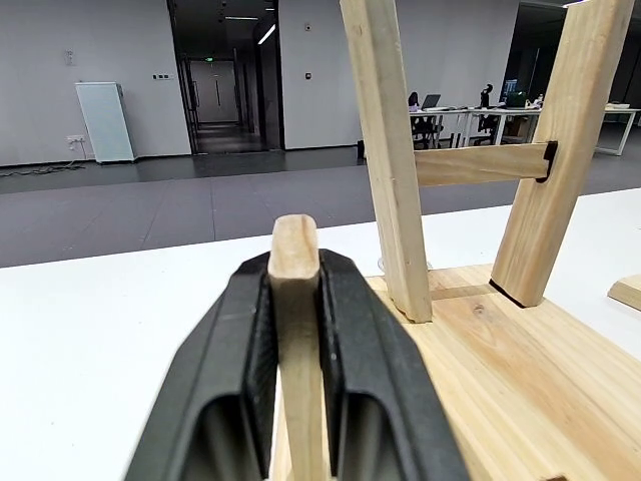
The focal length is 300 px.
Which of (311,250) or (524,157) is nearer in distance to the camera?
(311,250)

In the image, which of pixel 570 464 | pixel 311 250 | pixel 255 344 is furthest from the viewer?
pixel 570 464

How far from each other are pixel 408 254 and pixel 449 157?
2.58 inches

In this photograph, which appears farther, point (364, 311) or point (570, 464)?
point (570, 464)

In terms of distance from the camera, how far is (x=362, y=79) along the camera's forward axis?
17.0 centimetres

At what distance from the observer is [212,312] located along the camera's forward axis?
2.59 inches

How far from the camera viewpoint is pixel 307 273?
76 mm

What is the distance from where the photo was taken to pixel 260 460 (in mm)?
63

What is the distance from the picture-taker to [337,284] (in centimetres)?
7.1

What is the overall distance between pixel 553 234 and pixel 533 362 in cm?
9.8

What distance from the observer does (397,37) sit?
15.6 centimetres

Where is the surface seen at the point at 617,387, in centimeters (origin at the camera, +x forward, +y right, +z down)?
(16.0, 16.0, 7.2)

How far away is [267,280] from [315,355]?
0.03m

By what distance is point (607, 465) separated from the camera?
0.13 m

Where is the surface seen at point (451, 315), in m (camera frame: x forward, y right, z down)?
(0.217, 0.095, 0.044)

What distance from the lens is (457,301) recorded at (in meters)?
0.23

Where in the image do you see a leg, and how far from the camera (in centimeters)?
(297, 302), 7.6 centimeters

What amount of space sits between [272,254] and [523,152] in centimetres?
20.4
